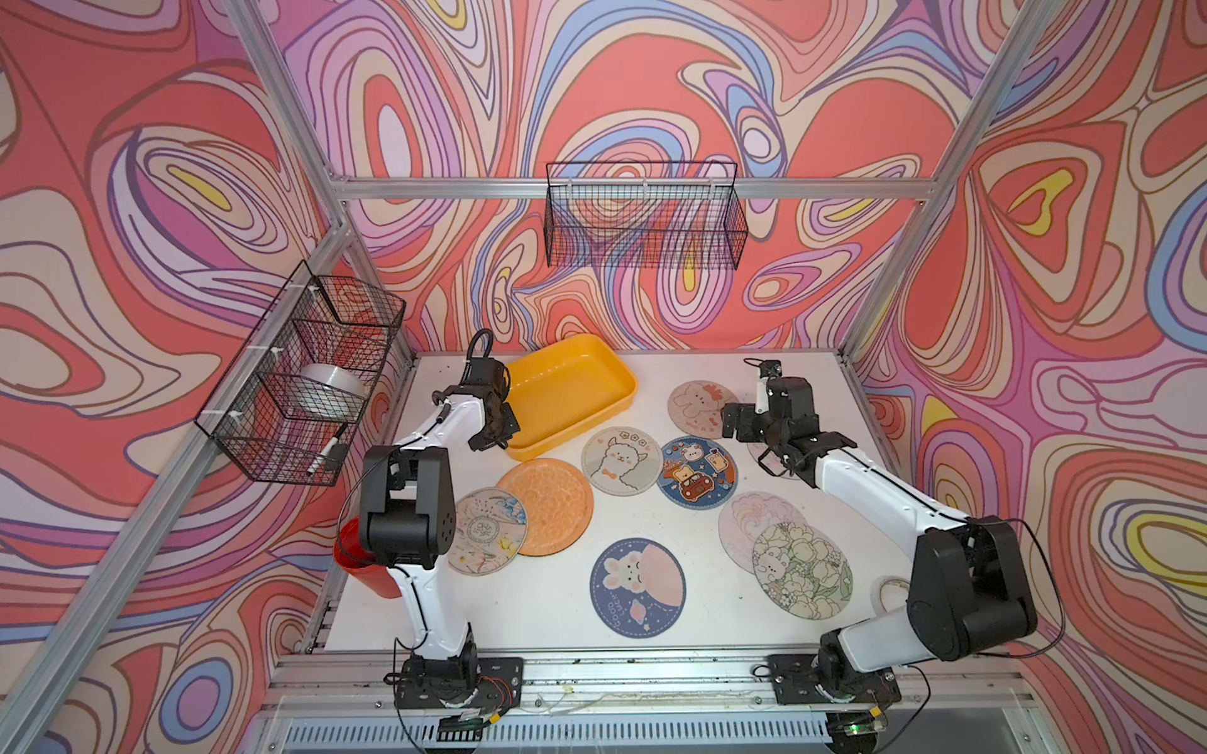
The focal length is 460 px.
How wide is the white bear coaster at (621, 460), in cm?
18.2
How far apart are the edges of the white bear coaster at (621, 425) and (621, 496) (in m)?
0.168
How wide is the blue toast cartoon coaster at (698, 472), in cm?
17.9
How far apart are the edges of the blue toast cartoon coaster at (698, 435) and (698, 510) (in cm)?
17.5
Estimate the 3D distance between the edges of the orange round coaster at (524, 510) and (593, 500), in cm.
14.2
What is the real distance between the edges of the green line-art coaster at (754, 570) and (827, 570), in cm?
13.9
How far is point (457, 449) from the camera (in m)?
0.629
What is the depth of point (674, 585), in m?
0.853
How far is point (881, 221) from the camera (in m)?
0.986
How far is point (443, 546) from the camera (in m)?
0.536
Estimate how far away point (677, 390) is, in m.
1.149
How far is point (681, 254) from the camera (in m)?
1.050
